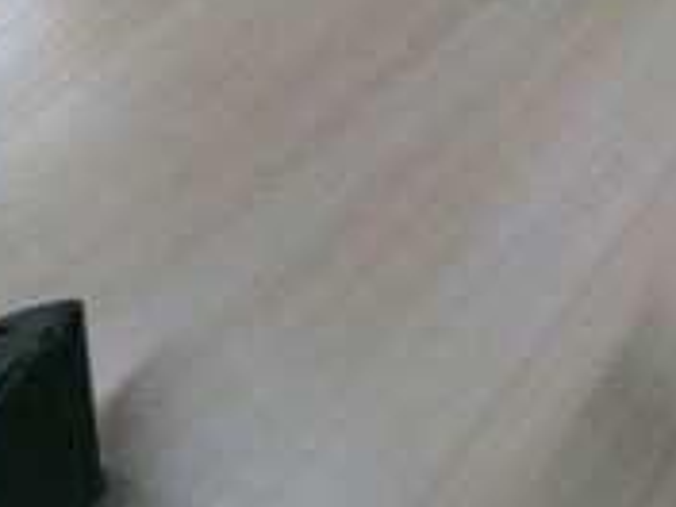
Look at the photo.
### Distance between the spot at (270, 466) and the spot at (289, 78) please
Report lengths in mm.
~65 millimetres

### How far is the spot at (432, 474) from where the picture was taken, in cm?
~10 centimetres

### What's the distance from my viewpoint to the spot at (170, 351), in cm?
~11 centimetres

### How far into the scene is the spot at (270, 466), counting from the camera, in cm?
~10 centimetres

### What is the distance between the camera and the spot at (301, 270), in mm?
~118 millimetres

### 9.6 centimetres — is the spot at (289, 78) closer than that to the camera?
no

